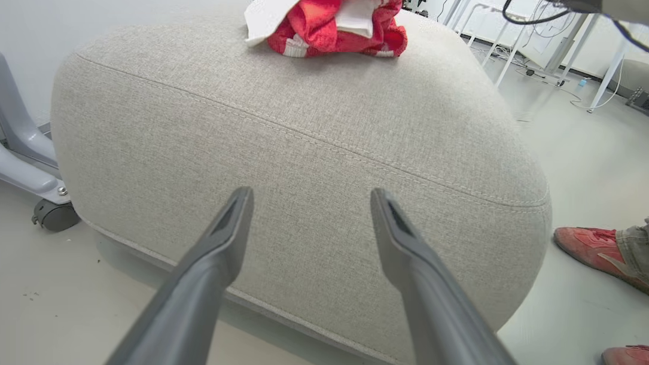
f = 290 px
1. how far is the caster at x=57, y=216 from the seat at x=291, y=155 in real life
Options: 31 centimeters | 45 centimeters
45 centimeters
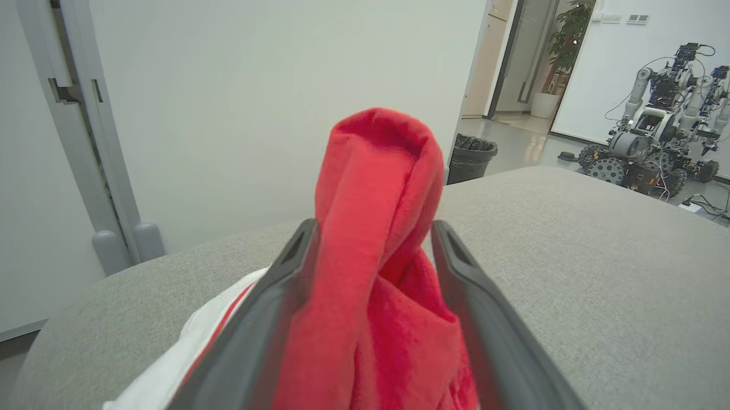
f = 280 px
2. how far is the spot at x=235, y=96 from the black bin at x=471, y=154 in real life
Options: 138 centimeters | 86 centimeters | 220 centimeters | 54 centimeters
86 centimeters
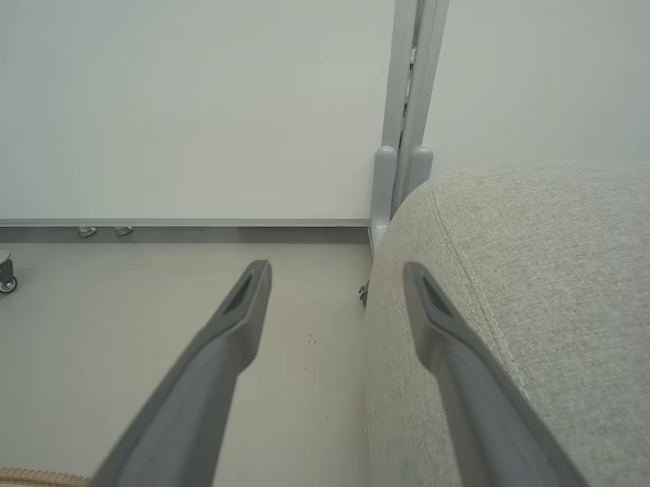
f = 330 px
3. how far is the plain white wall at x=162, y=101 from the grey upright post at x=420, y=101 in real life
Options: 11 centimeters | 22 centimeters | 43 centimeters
43 centimeters
